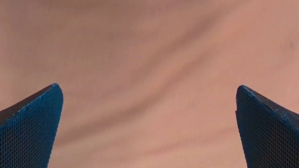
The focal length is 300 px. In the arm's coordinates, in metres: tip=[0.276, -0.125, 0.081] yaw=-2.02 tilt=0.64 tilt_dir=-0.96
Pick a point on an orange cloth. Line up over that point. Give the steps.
Orange cloth: at (163, 3)
Spot straight below the gripper: (113, 49)
Error right in the picture: about 0.037 m
Error up in the picture: about 0.031 m
Picture right, in the arm's axes = (cos(yaw), sin(yaw)) = (cos(-2.02), sin(-2.02)) = (-0.434, -0.901)
Picture up, in the arm's axes = (-sin(yaw), cos(yaw)) = (0.901, -0.434)
Move = error right * picture right + error up * picture up = 0.037 * (-0.434, -0.901) + 0.031 * (0.901, -0.434) = (0.012, -0.047) m
New position = tip + move = (0.276, -0.125) + (0.012, -0.047) = (0.288, -0.172) m
Length of the move = sqrt(0.012^2 + (-0.047)^2) = 0.049 m
Lined up already (within 0.02 m)? 0.049 >= 0.02, so no
